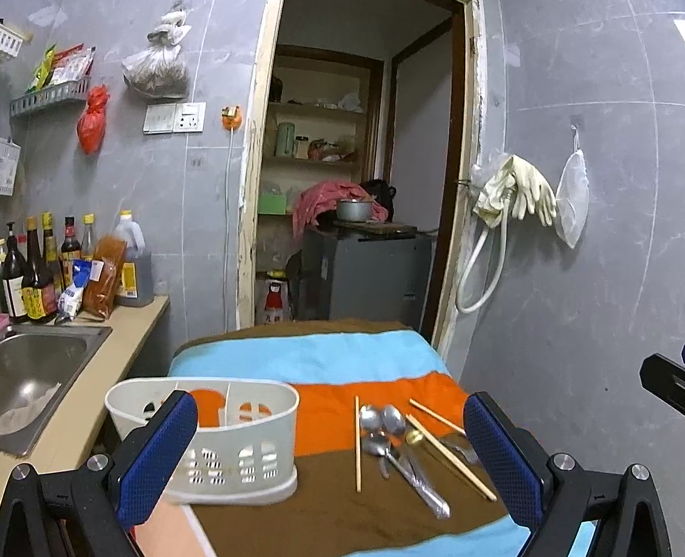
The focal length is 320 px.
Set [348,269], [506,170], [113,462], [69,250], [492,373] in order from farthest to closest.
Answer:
[348,269] > [492,373] > [506,170] > [69,250] > [113,462]

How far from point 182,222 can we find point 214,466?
71.4 cm

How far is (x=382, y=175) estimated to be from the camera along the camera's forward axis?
2.081 metres

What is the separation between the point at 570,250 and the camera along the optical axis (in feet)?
2.406

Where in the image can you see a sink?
(18, 383)

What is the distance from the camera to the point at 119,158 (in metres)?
0.678

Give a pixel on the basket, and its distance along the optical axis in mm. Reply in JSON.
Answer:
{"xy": [211, 435], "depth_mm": 226}

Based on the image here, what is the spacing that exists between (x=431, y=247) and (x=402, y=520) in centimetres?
134.6

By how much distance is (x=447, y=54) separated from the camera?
1.264m

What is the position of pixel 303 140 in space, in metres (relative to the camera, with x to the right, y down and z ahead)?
(-0.260, -0.965, 2.072)

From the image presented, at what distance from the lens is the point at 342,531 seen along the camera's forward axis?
24.3 centimetres

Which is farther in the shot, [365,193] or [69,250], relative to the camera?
[365,193]

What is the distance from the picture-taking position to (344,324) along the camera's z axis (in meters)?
0.701

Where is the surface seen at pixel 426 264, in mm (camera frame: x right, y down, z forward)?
(405, -70, 1504)

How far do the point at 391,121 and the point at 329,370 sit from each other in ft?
6.135

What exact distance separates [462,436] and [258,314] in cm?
174.2

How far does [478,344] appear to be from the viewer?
1114 millimetres

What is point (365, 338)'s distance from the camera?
65.6cm

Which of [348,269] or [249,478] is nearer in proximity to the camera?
[249,478]
